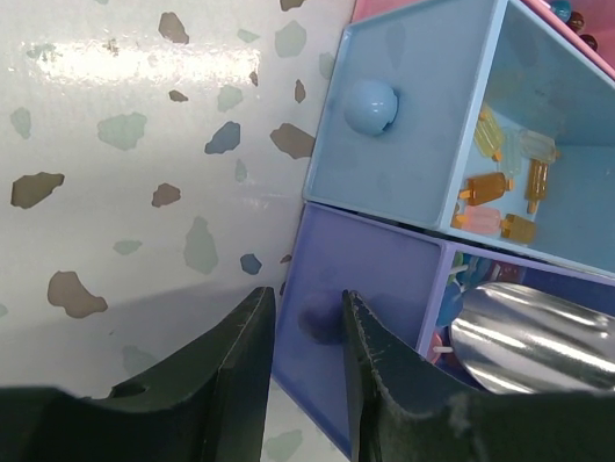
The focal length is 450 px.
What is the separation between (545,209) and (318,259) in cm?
16.7

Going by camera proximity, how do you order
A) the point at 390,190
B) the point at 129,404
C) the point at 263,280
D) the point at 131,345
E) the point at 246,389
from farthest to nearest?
the point at 263,280, the point at 131,345, the point at 390,190, the point at 246,389, the point at 129,404

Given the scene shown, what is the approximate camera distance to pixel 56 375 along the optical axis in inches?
5.90

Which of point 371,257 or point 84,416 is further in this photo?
point 371,257

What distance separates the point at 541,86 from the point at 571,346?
119mm

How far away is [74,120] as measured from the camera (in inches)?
5.54

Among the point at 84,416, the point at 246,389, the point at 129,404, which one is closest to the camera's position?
the point at 84,416

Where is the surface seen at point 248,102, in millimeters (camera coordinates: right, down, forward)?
(-22, -48, 168)

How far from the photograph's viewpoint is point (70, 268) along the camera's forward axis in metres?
0.147

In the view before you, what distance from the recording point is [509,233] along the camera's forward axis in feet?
0.829

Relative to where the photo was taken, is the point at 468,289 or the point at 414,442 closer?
the point at 414,442

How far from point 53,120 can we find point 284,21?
88mm

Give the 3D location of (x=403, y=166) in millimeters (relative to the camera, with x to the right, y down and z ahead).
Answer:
(29, -20, 136)

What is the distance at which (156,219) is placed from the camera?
0.158 m

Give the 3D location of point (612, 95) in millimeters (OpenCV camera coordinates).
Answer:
(119, -53, 168)

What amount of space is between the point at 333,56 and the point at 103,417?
0.555ft

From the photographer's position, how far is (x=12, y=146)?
0.439 ft

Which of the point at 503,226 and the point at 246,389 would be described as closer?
the point at 246,389

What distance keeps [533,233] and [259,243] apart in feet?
0.576

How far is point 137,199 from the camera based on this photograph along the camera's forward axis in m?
0.154

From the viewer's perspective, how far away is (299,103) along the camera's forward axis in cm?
17.9

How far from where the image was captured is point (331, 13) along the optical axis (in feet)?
0.591

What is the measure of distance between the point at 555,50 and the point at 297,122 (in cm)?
9.5
